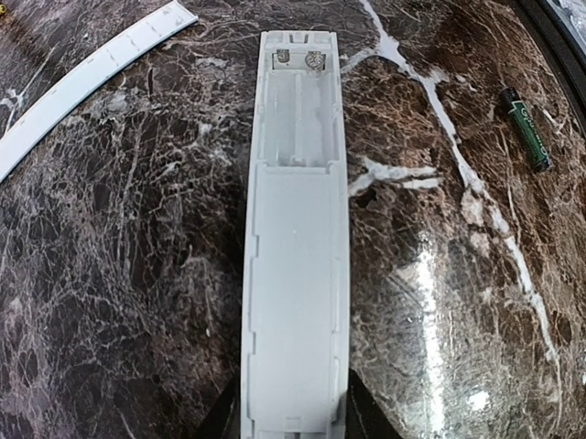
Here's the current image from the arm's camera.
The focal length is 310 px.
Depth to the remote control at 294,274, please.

8 cm

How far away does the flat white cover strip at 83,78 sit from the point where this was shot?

13 cm

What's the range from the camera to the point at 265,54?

11 cm

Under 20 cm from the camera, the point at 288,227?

yep

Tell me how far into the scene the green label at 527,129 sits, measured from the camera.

11 cm

